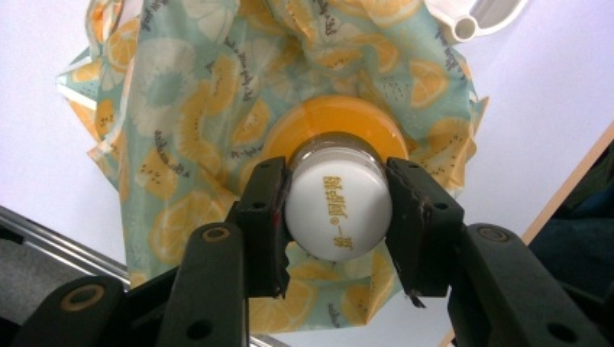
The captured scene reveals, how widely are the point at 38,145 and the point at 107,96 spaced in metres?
0.12

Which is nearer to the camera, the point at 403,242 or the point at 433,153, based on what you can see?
the point at 403,242

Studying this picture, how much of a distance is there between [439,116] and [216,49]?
4.87 inches

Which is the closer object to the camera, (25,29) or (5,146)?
(25,29)

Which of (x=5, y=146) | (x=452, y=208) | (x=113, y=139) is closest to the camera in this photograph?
(x=452, y=208)

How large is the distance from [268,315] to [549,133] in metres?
0.25

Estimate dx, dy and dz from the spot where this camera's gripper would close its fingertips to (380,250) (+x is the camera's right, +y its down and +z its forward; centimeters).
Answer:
(3.2, 3.6, 6.6)

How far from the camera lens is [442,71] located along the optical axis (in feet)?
0.52

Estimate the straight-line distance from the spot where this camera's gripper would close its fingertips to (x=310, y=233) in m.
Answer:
0.02

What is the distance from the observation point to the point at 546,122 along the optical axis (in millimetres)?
247

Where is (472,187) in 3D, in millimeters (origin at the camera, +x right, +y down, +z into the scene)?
(140, 11, 265)

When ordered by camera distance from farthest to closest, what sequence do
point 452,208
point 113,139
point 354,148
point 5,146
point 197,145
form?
point 5,146 > point 113,139 > point 197,145 > point 354,148 > point 452,208

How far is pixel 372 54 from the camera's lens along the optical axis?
176 millimetres

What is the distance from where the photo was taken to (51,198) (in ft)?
0.95

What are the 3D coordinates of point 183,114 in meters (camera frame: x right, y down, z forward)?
(-0.062, -0.029, 0.156)

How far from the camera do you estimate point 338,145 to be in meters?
0.10

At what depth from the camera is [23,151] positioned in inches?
11.01

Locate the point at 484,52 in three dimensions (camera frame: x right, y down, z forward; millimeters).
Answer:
(134, -92, 236)

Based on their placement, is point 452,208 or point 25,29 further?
point 25,29

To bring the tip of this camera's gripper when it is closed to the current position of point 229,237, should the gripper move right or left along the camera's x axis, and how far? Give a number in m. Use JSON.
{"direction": "left", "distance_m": 0.027}

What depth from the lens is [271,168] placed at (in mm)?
102

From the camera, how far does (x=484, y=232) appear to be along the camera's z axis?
7.2cm

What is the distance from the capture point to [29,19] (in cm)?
25.0

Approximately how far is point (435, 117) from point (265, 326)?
0.15 meters

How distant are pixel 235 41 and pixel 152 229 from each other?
0.446 feet

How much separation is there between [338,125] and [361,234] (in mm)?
48

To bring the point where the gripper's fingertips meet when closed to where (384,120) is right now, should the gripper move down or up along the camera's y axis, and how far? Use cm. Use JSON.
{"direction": "up", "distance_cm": 3.0}
